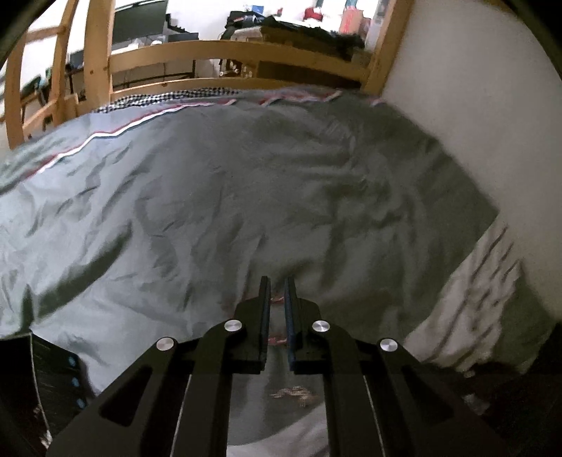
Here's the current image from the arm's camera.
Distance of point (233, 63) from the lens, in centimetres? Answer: 116.0 cm, roughly.
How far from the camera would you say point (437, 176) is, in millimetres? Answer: I'd estimate 413 mm.
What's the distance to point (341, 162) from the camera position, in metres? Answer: Point (341, 162) sits about 0.364 m away.
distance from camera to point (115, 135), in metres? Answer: 0.285 m from the camera.
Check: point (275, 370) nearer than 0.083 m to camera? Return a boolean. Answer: False
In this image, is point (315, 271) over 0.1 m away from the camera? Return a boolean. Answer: True
